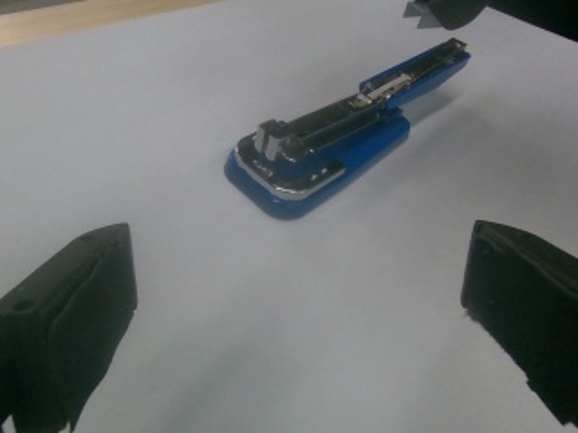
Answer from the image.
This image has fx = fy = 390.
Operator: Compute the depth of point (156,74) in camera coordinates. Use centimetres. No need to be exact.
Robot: 28 centimetres
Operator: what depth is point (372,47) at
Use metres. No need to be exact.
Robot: 0.38 metres
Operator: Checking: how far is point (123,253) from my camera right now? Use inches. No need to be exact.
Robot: 3 inches
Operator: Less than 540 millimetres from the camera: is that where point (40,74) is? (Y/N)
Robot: Y
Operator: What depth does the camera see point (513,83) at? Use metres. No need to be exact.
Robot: 0.37 metres
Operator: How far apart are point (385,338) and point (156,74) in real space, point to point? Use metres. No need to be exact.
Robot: 0.24 metres
